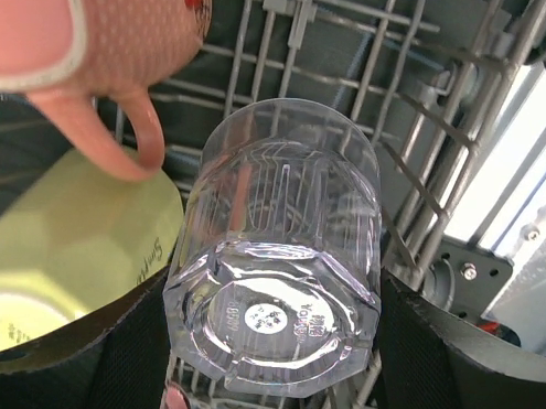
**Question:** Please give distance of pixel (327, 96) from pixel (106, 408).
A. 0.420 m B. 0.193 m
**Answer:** B.

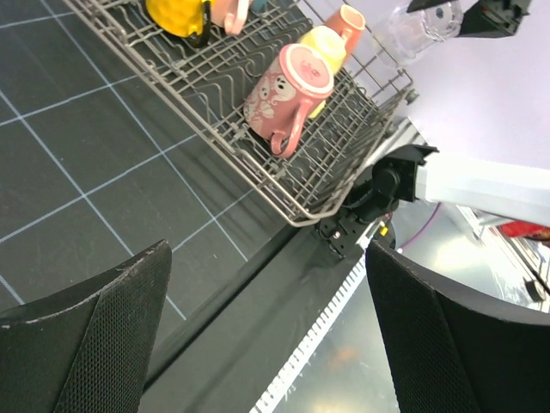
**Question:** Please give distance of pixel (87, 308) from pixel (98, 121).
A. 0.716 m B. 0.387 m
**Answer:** B.

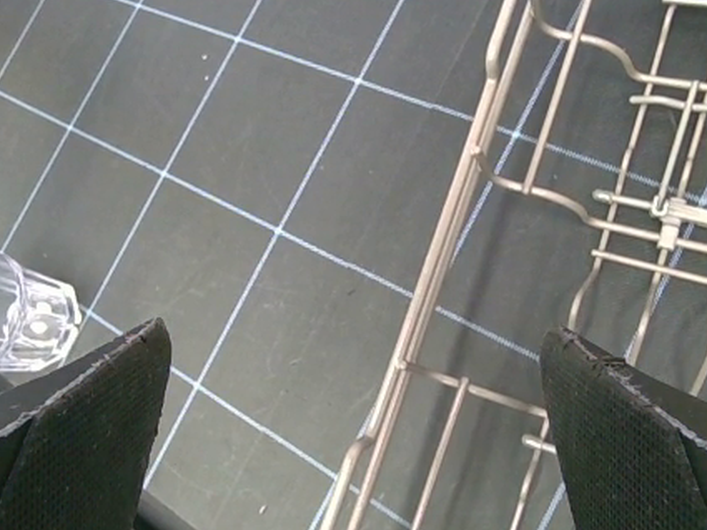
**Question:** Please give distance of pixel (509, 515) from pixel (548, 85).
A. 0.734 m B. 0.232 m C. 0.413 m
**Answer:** B.

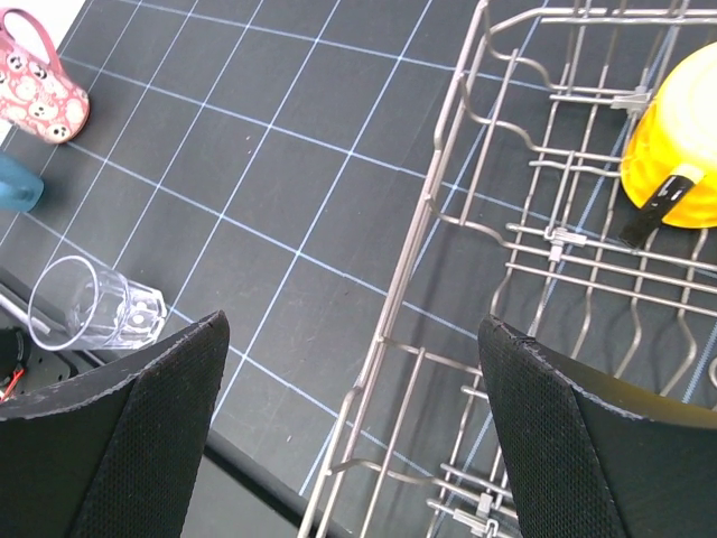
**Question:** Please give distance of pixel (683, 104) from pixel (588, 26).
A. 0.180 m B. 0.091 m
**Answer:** A.

